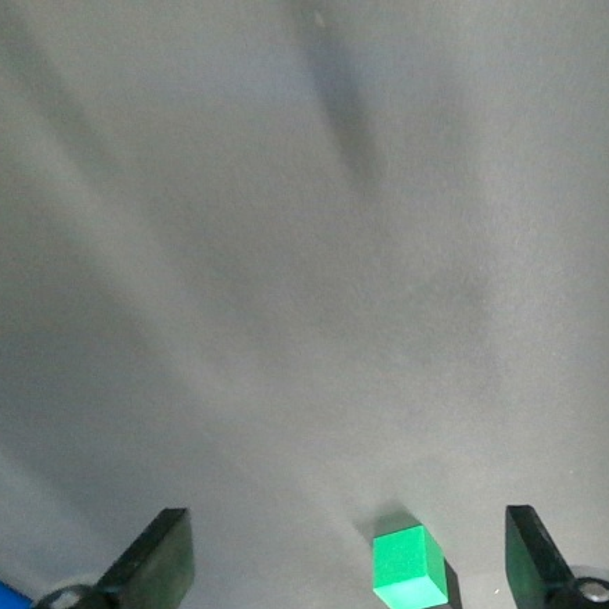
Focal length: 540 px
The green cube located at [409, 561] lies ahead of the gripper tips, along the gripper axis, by 14.8 cm.
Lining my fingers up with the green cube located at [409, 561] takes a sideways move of 2.5 cm to the right.
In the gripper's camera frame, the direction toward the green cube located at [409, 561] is down.
